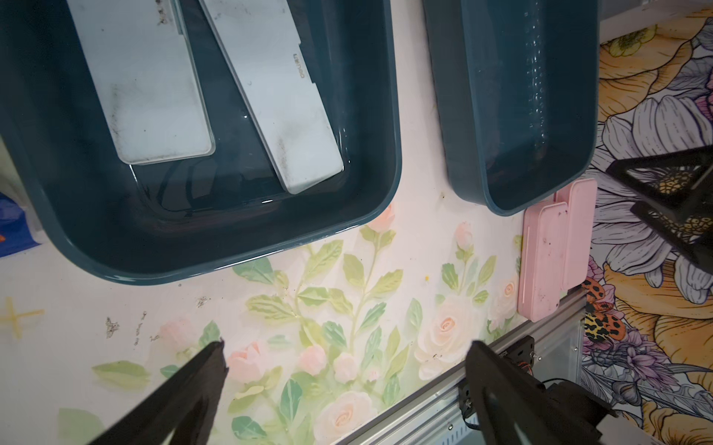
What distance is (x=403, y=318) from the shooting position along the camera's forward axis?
0.35 metres

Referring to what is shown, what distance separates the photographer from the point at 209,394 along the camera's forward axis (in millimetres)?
81

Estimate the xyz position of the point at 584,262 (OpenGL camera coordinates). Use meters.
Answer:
(0.467, -0.087, -0.494)

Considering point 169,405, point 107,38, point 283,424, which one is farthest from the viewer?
point 283,424

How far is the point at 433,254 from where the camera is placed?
0.36m

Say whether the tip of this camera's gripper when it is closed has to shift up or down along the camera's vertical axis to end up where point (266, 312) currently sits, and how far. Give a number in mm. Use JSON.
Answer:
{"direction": "down", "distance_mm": 47}

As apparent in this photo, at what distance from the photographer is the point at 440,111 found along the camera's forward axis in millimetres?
319

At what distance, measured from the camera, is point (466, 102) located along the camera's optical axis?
0.28m

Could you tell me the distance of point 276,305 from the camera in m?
0.27

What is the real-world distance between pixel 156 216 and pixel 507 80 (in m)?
0.46

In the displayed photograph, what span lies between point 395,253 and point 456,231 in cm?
11.1

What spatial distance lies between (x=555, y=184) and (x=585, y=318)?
0.47 meters

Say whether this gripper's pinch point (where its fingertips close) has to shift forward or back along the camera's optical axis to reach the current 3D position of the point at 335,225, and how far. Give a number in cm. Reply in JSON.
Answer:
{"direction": "forward", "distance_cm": 11.7}

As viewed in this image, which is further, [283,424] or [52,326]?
[283,424]

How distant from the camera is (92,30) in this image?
165 mm

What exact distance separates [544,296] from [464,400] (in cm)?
22.5

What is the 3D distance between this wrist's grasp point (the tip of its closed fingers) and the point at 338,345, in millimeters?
243

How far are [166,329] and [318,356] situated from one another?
0.16 m

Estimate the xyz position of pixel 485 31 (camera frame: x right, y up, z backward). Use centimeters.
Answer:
(18.5, 23.2, -33.6)

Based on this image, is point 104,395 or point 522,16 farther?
point 522,16

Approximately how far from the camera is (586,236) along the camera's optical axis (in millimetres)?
484

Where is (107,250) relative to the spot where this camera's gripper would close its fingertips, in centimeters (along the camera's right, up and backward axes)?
(-16.3, 2.8, -7.4)

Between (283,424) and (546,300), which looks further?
(546,300)

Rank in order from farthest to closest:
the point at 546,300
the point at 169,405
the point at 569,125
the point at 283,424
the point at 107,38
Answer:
the point at 546,300 > the point at 569,125 > the point at 283,424 > the point at 107,38 > the point at 169,405

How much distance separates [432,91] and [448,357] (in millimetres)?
383

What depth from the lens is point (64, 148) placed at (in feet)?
0.55

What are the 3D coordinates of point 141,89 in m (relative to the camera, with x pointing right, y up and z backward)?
(-0.148, 0.085, -0.179)
